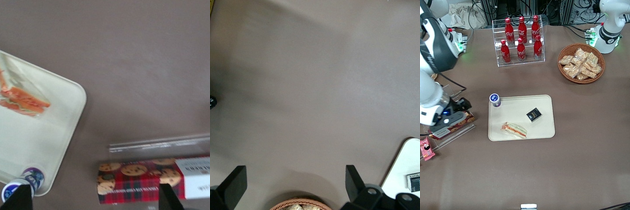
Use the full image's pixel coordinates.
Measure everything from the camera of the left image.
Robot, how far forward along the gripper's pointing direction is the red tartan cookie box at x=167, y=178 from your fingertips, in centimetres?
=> ~19.1 cm
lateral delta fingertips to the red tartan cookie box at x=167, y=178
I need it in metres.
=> 0.102 m to the right
